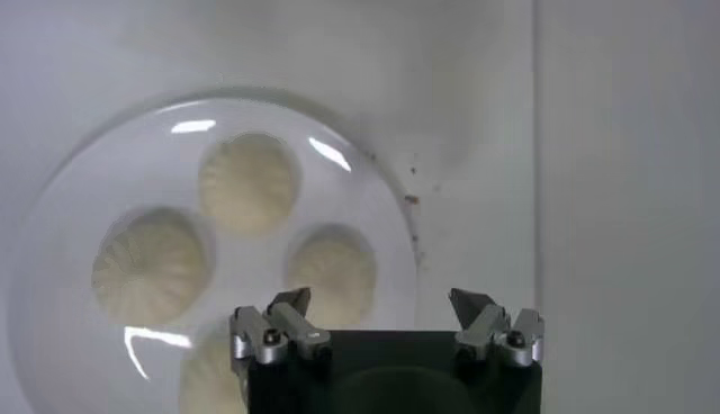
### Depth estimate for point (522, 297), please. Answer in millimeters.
Depth: 370 millimeters.

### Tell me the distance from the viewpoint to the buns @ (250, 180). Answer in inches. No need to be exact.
Close to 12 inches.

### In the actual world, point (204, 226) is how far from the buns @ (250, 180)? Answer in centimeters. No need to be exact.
Somewhere around 5 centimeters.

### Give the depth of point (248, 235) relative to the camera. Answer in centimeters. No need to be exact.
Maybe 31 centimeters.

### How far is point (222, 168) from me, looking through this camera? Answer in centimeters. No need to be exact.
Its depth is about 30 centimeters.

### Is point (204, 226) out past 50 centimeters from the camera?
no

